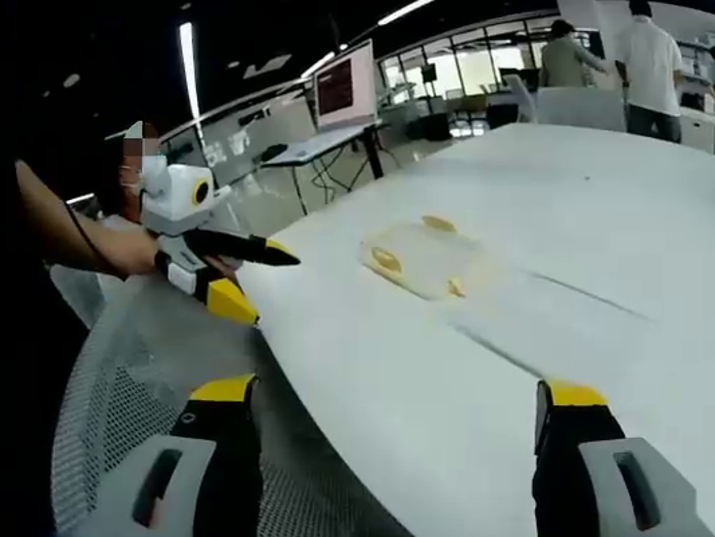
**Find out if pixel 538,344 is farther than 0.09 meters from the camera**
Yes.

**Please compare pixel 454,95 and pixel 180,242 and say which is nearer to the camera.**
pixel 180,242

**So how far is pixel 492,180 from pixel 357,340? (in m) Digits only.**
0.435

**Pixel 180,242 is how far from pixel 454,95? (in m) Digits only.**
5.640

**Is distance camera to pixel 396,341 smaller than 0.4 meters?**
Yes.

